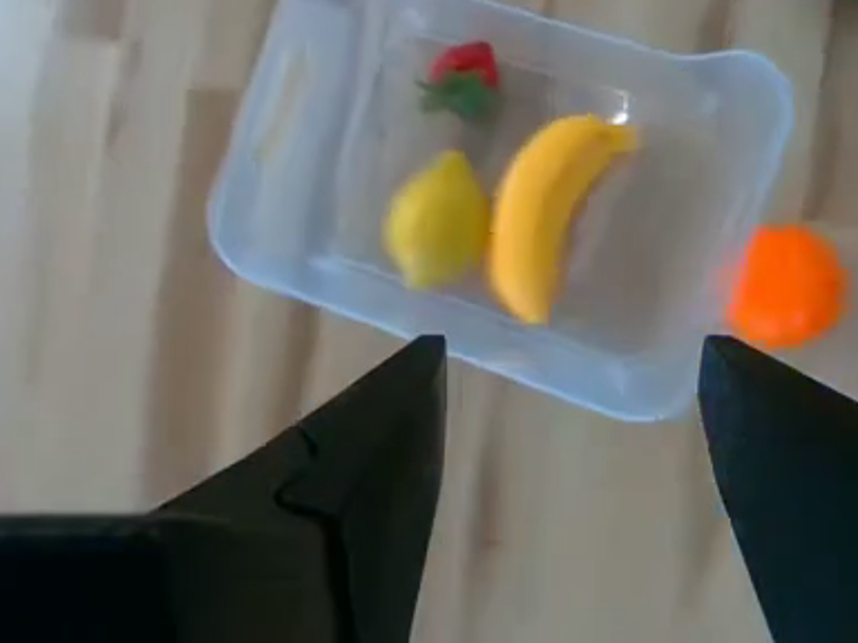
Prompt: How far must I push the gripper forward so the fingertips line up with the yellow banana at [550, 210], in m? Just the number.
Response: 0.200

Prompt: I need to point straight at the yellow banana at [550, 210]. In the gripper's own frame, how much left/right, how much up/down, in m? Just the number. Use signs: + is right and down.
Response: (0.001, 0.035)

